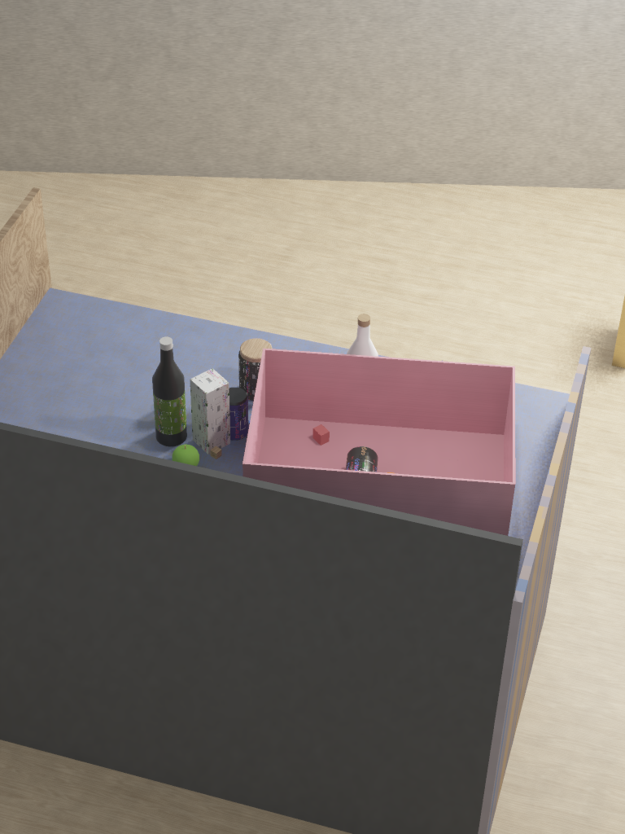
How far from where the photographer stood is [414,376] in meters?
3.876

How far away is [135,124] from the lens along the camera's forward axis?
6.148 metres

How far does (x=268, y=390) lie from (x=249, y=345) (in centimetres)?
13.1

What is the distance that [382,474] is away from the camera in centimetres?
355.4

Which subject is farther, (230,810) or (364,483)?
(230,810)

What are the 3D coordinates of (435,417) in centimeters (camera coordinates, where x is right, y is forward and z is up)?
(30.1, 395.7, -0.1)

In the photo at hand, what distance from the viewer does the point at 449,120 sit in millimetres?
6097

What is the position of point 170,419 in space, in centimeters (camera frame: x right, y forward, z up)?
(-33.9, 386.8, -0.5)

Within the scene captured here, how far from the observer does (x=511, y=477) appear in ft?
11.804

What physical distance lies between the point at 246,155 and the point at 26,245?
218.7 centimetres

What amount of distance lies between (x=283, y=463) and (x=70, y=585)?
582 millimetres

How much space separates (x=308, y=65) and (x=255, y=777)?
2896 millimetres

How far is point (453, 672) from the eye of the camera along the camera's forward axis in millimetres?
3587

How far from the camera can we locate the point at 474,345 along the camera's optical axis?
5564mm

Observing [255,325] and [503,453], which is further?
[255,325]

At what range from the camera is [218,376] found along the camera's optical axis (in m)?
3.823

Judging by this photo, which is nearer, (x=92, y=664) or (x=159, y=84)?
(x=92, y=664)
